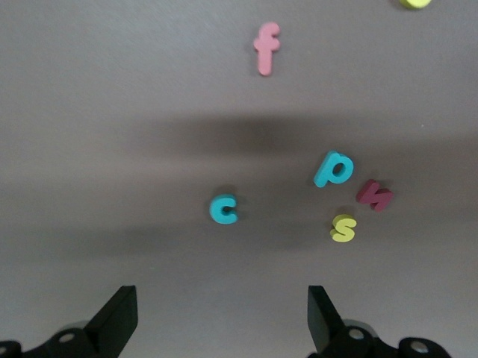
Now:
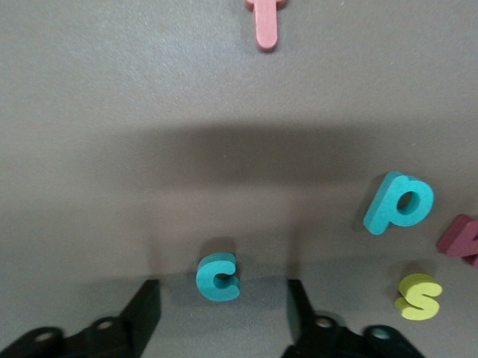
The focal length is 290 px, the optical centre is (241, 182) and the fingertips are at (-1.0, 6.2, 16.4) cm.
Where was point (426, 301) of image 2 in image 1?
[347, 230]
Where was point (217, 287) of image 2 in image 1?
[223, 214]
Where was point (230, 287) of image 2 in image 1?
[231, 215]
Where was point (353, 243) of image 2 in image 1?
[307, 192]
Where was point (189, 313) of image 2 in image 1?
[202, 231]
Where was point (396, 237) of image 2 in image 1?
[332, 190]
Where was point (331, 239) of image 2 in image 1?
[294, 189]
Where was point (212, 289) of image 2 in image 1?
[219, 216]
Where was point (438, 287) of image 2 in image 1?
[354, 221]
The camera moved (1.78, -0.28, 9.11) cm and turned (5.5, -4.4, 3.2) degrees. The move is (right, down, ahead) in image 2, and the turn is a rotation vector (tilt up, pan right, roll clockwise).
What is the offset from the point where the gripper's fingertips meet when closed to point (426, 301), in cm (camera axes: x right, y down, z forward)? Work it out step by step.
Match in image 1: (347, 230)
Lens distortion: small
Corrected for the turn = (347, 230) rotated by (-5.5, 4.4, -3.2) degrees = (379, 254)
Shift in x = 379 − 426 = -47 px
Pixels from centre = 379 − 241 = 138 px
Depth = (focal length × move right − pixels from centre × move ahead) / shift = (290 × 1.78 − 138 × 9.11) / (-47) = (516.2 − 1257.18) / (-47) = -740.98 / (-47) = 15.8 cm
Right of the camera ≈ 10.2 cm
Down from the camera ≈ 6.6 cm
Offset = (right, down, depth) − fingertips = (10.2, 6.6, 15.8) − (-1.0, 6.2, 16.4) = (11.2, 0.4, -0.6) cm
Between the fingers? no
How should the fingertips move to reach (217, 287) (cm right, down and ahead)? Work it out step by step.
Match in image 1: (223, 214)
Lens distortion: small
Corrected for the turn = (223, 214) rotated by (-5.5, 4.4, -3.2) degrees = (248, 243)
Shift in y = 243 − 287 = -44 px
Pixels from centre = 243 − 182 = 61 px
Depth = (focal length × move down − pixels from centre × move ahead) / shift = (290 × (-0.28) − 61 × 9.11) / (-44) = (-81.2 − 555.71) / (-44) = -636.91 / (-44) = 14.5 cm
Right of the camera = (x − centre x) × depth / focal length = (217 − 241) × 14.5 / 290 = -1.2 cm
Down from the camera = (y − centre y) × depth / focal length = (287 − 182) × 14.5 / 290 = 5.2 cm
Offset = (right, down, depth) − fingertips = (-1.2, 5.2, 14.5) − (-1.0, 6.2, 16.4) = (-0.2, -1.0, -1.9) cm
Between the fingers? maybe
